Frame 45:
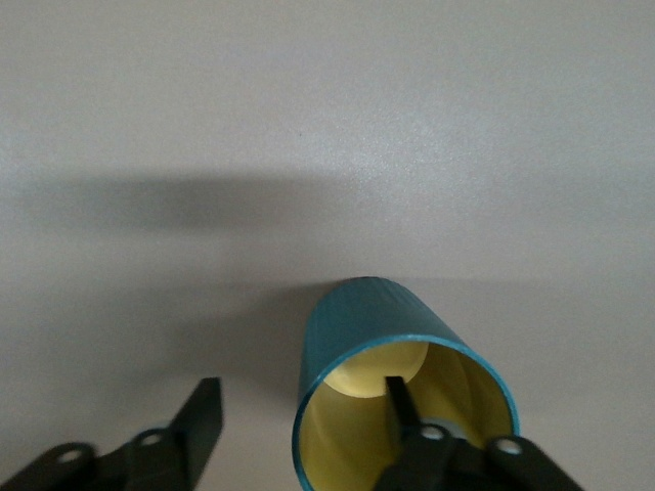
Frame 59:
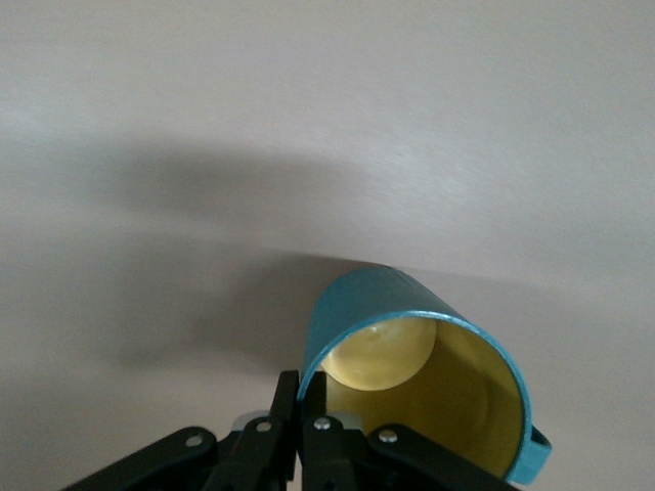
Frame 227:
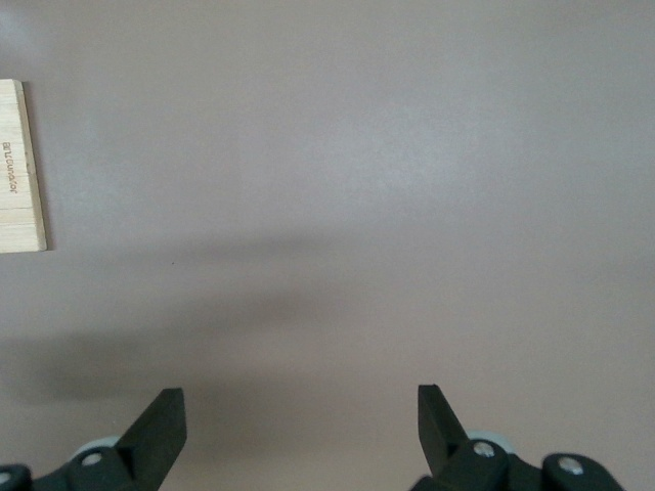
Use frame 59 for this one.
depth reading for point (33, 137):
22 cm
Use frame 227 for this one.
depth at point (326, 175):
56 cm
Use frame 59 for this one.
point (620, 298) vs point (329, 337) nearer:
point (329, 337)
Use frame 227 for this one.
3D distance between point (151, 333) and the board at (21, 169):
29 cm
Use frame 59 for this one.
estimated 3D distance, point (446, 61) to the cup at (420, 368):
17 cm
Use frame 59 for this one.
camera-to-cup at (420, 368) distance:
23 cm
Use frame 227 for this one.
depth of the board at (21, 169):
55 cm
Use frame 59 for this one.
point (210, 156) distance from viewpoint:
22 cm
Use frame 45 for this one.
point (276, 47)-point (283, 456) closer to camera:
point (276, 47)
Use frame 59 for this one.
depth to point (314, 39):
21 cm
